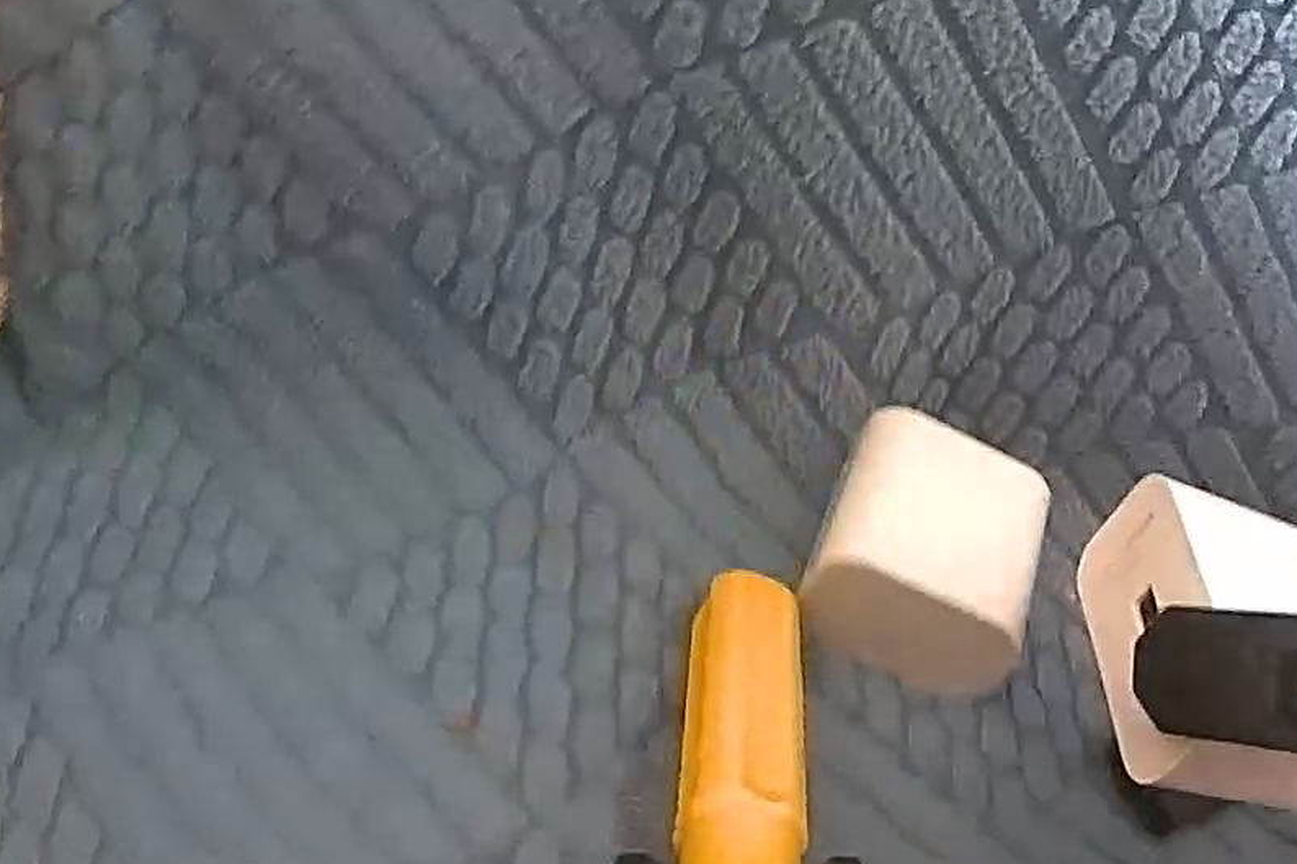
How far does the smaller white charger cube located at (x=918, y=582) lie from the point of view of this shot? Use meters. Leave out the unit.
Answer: 0.223
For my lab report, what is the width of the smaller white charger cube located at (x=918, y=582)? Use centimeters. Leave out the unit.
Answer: 4.1
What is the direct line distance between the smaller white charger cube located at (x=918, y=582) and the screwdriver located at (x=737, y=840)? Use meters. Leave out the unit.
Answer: 0.084
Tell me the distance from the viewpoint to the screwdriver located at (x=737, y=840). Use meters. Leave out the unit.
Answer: 0.152
